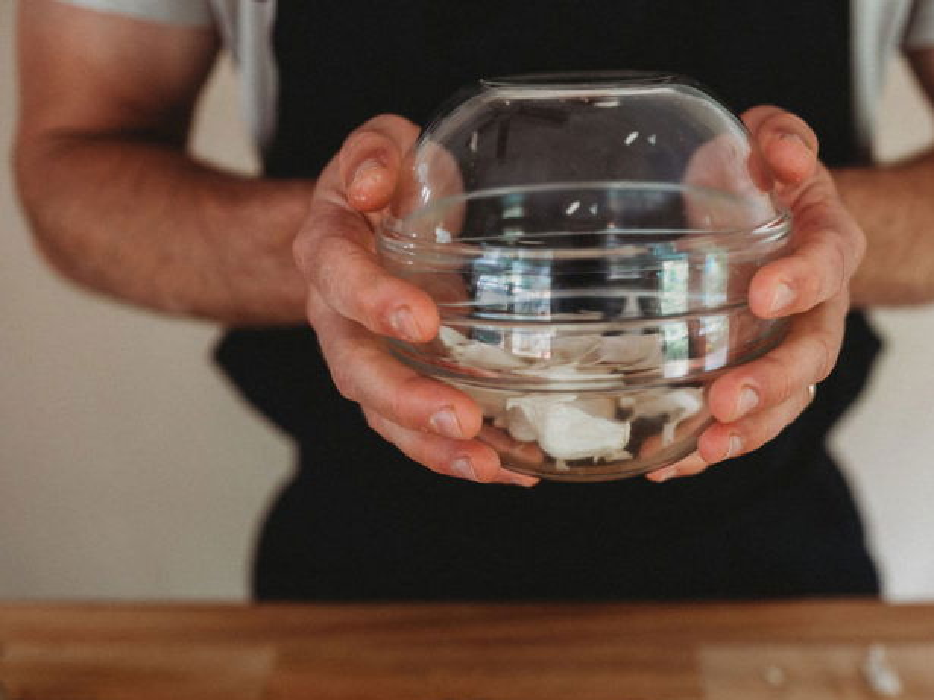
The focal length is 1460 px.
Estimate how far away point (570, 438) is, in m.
0.52
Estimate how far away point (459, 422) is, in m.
0.51
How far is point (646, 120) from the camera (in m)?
0.54
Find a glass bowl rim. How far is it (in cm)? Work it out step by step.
Location: (538, 254)
Endpoints: (380, 236), (790, 220)
Size in pixels = sqrt((790 - 380)**2 + (236 - 220)**2) = 410 px
Actual size ~ 15.0 cm
Distance = focal length * actual size / size in pixels = 1460 * 15.0 / 410 = 53.4 cm
